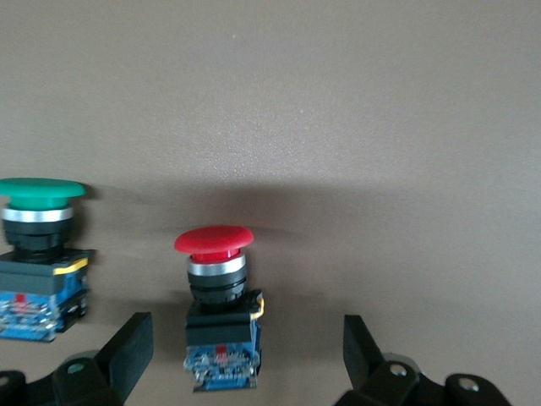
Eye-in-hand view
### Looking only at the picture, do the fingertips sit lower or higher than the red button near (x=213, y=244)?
lower

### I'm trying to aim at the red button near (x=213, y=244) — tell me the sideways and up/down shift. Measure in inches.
0.7 left, then 1.7 up

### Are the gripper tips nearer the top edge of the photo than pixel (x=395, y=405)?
yes

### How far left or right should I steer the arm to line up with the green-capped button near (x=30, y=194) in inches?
3.9 left

